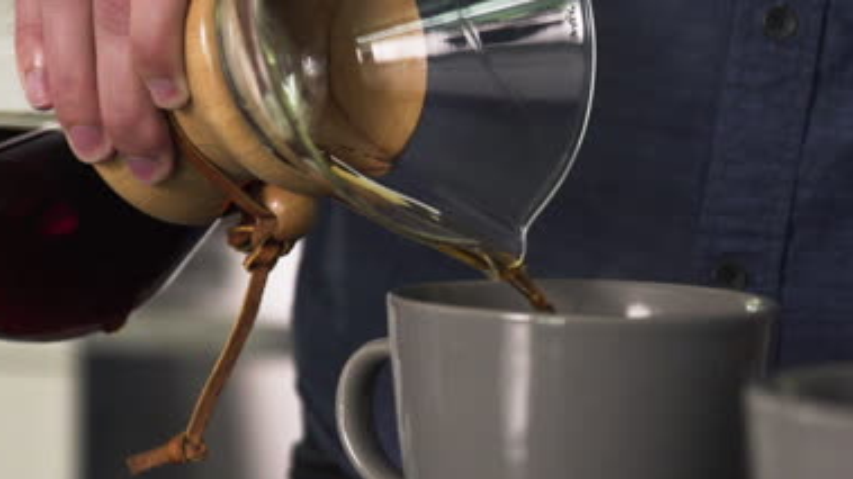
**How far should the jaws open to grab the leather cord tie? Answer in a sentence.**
The true width of the leather cord tie is 0.5 centimeters.

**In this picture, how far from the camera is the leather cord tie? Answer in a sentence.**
Seen from the camera, the leather cord tie lies at a depth of 70.9 centimeters.

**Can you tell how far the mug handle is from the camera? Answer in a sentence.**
In this image, the depth of the mug handle is roughly 68.9 centimeters.

